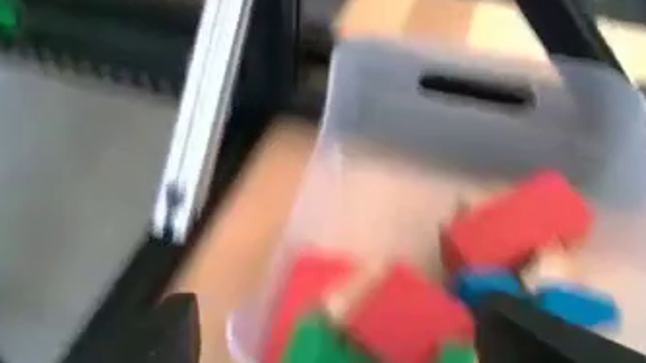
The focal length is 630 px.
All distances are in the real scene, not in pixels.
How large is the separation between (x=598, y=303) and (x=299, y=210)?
12.3cm

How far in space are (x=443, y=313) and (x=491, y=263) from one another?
5.5 centimetres

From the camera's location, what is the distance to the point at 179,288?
29.9 centimetres

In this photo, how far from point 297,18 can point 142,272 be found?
0.513ft

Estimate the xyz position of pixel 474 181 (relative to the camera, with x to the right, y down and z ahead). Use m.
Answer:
(0.079, 0.001, 0.341)

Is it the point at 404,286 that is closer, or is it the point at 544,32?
the point at 404,286

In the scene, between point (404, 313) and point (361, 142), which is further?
point (361, 142)

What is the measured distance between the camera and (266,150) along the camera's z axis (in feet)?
1.219

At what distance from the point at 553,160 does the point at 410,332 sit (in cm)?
15.1

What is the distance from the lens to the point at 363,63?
313mm

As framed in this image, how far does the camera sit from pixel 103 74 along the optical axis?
412 mm

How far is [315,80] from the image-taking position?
382 millimetres

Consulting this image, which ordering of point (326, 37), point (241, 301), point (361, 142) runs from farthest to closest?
point (326, 37) → point (361, 142) → point (241, 301)

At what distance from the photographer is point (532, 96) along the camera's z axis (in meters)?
0.314

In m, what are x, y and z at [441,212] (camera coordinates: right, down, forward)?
(0.060, 0.016, 0.327)

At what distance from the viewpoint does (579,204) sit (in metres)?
0.280

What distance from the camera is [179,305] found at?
95 mm

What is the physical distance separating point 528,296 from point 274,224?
0.458ft

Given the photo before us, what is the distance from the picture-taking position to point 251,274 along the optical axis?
308 millimetres

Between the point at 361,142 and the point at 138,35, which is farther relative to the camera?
the point at 138,35

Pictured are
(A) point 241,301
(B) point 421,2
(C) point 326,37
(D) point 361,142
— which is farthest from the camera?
(B) point 421,2

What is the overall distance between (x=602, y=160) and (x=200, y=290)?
0.195m

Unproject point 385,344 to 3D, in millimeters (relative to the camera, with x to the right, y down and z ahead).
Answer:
(20, 55, 210)
